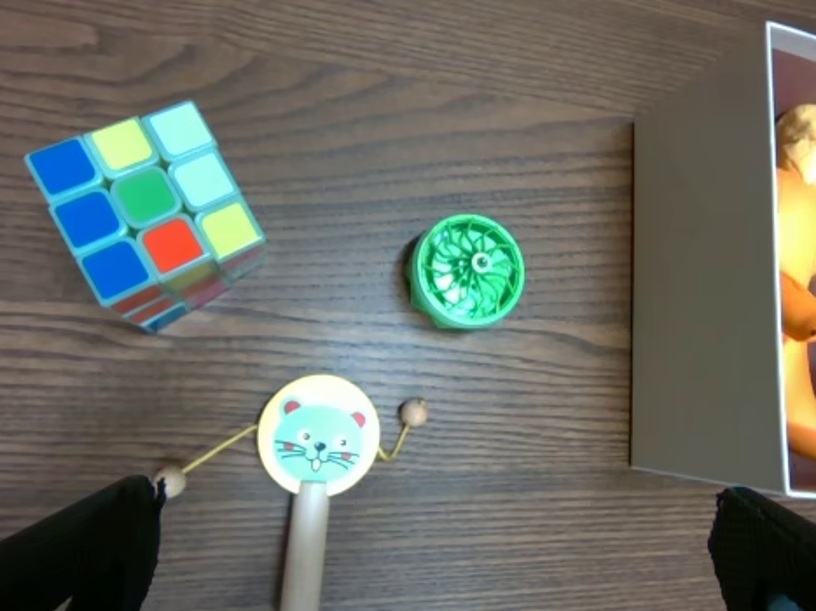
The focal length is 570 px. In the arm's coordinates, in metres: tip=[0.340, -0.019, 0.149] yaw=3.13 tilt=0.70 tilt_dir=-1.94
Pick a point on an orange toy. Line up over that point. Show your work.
Orange toy: at (815, 440)
Where the gripper would land: (333, 449)
Offset right in the image: about 0.207 m
Offset up in the image: about 0.005 m
Image right, in the arm's axes = (cos(yaw), sin(yaw)) = (cos(3.13), sin(3.13)) = (-1.000, 0.012)
Image up, in the arm's axes = (-sin(yaw), cos(yaw)) = (-0.012, -1.000)
Move = offset right * image right + offset up * image up = 0.207 * (-1.000, 0.012) + 0.005 * (-0.012, -1.000) = (-0.207, -0.003) m
New position = tip + move = (0.340, -0.019) + (-0.207, -0.003) = (0.133, -0.022) m
Distance to move = sqrt((-0.207)^2 + (-0.003)^2) = 0.207 m
Lined up already (within 0.02 m)? 0.207 >= 0.02, so no
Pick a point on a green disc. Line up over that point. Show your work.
Green disc: at (465, 262)
Where the gripper would land: (333, 449)
Offset right in the image: about 0.053 m
Offset up in the image: about 0.082 m
Image right, in the arm's axes = (cos(yaw), sin(yaw)) = (cos(3.13), sin(3.13)) = (-1.000, 0.012)
Image up, in the arm's axes = (-sin(yaw), cos(yaw)) = (-0.012, -1.000)
Move = offset right * image right + offset up * image up = 0.053 * (-1.000, 0.012) + 0.082 * (-0.012, -1.000) = (-0.054, -0.081) m
New position = tip + move = (0.340, -0.019) + (-0.054, -0.081) = (0.286, -0.100) m
Distance to move = sqrt((-0.054)^2 + (-0.081)^2) = 0.097 m
Lined up already (within 0.02 m)? 0.097 >= 0.02, so no
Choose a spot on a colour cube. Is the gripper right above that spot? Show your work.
Colour cube: at (151, 213)
Where the gripper would land: (333, 449)
Offset right in the image: about -0.069 m
Offset up in the image: about 0.079 m
Image right, in the arm's axes = (cos(yaw), sin(yaw)) = (cos(3.13), sin(3.13)) = (-1.000, 0.012)
Image up, in the arm's axes = (-sin(yaw), cos(yaw)) = (-0.012, -1.000)
Move = offset right * image right + offset up * image up = -0.069 * (-1.000, 0.012) + 0.079 * (-0.012, -1.000) = (0.068, -0.080) m
New position = tip + move = (0.340, -0.019) + (0.068, -0.080) = (0.408, -0.099) m
Distance to move = sqrt(0.068^2 + (-0.080)^2) = 0.105 m
Lined up (within 0.02 m)? 0.105 >= 0.02, so no
